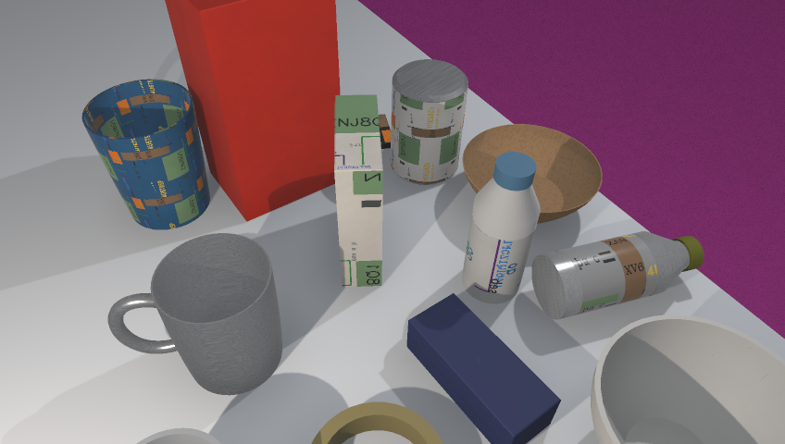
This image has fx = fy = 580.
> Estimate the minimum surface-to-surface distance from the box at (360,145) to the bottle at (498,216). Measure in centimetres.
7.2
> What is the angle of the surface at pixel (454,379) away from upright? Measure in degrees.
0
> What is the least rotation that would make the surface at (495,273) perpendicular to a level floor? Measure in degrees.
0
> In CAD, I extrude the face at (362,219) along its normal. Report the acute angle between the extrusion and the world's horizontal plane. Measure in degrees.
0
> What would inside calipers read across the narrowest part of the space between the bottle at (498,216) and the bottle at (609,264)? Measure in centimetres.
0.7
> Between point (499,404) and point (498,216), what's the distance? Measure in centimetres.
13.6
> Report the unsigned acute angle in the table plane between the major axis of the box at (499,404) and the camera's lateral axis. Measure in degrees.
54
